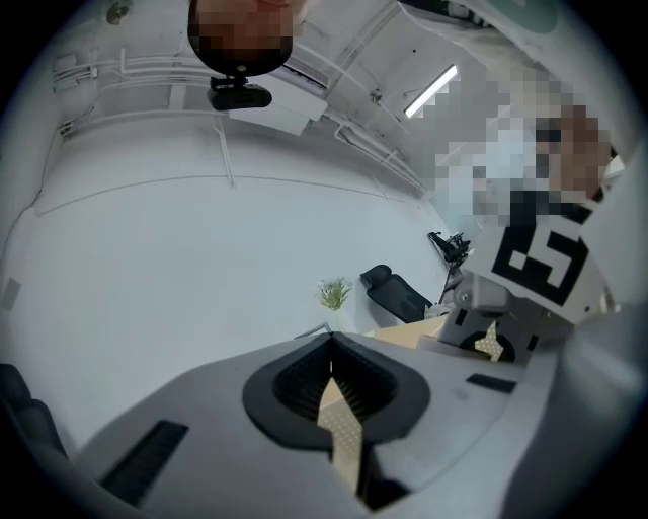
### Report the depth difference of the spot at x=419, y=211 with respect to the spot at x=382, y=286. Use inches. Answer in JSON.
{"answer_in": 95.7}

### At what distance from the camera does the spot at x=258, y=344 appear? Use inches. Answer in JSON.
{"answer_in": 25.0}

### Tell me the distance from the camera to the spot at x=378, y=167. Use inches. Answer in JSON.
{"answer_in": 124.4}

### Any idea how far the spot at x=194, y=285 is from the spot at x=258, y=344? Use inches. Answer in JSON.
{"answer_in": 16.1}

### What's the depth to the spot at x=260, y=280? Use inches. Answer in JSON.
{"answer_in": 30.7}

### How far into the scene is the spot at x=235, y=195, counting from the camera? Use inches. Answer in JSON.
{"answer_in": 35.3}

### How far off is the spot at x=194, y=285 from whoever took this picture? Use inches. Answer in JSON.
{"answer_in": 22.9}

